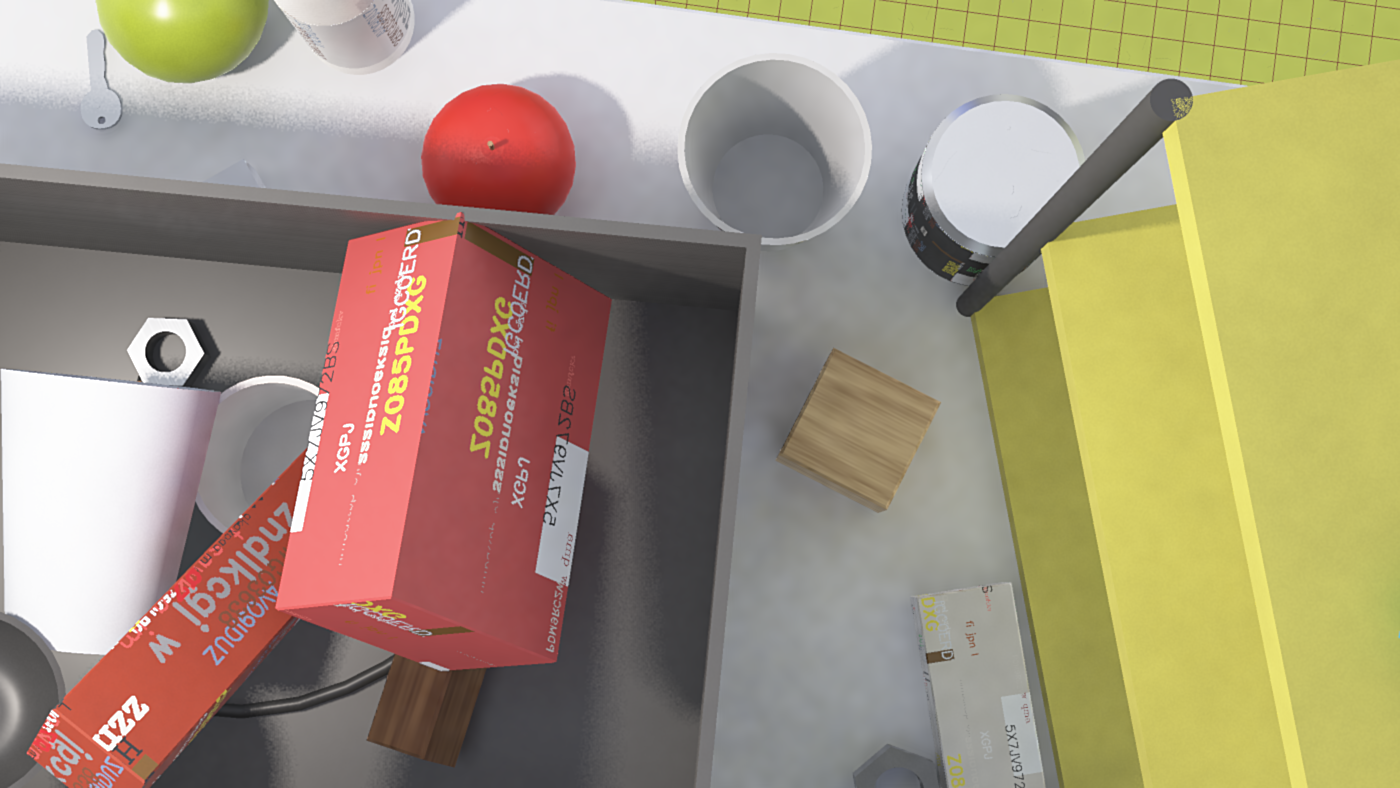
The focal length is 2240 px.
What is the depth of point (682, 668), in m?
1.089
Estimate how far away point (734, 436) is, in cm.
88.0
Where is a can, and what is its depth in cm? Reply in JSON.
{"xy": [985, 181], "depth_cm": 99.9}
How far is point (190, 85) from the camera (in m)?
1.115
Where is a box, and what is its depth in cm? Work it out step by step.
Pixel: (448, 449)
Opposite edges: (410, 659), (496, 232)
Span in pixels = √((496 - 410)² + (659 - 232)²) = 436 px
Actual span ≈ 17.6 cm
Distance = focal length · actual span / span in pixels = 2240 · 17.6 / 436 = 90.4 cm
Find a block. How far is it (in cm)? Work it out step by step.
Pixel: (858, 431)
Opposite edges: (830, 487), (887, 375)
Span in pixels = √((887 - 830)² + (487 - 375)²) = 126 px
Actual span ≈ 5.9 cm
Distance = focal length · actual span / span in pixels = 2240 · 5.9 / 126 = 104.9 cm
